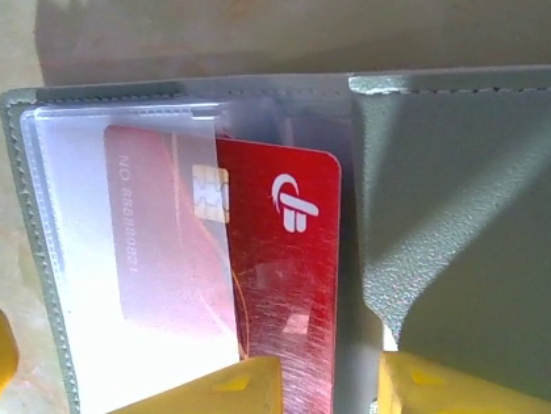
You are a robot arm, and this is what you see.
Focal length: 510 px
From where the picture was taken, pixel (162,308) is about 5 in away.
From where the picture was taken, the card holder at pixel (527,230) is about 3 in away.
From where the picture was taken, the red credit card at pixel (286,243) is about 4 in away.
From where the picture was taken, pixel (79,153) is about 5 in away.
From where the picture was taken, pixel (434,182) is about 3 in away.
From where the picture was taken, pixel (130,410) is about 3 in away.
